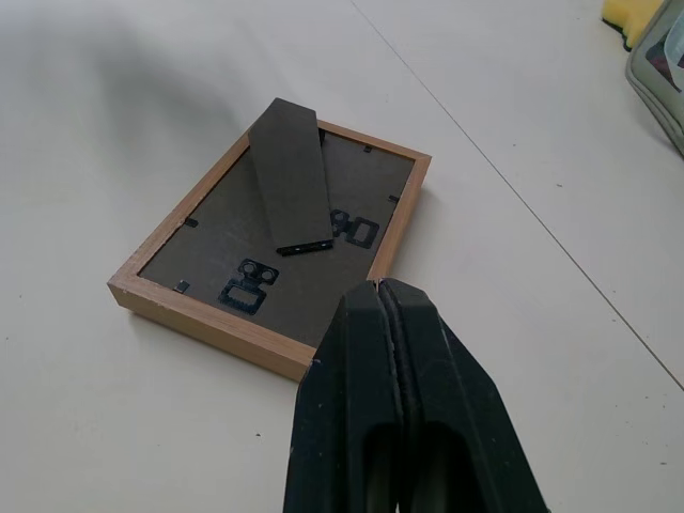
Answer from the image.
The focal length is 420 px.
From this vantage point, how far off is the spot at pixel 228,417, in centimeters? roughly 19 cm
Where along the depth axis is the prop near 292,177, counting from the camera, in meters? roughly 0.24 m
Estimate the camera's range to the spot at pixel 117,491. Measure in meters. roughly 0.16 m
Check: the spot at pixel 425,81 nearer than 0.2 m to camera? nope
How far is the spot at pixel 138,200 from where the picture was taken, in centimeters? roughly 26 cm
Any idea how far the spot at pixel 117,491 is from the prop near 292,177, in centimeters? roughly 17 cm
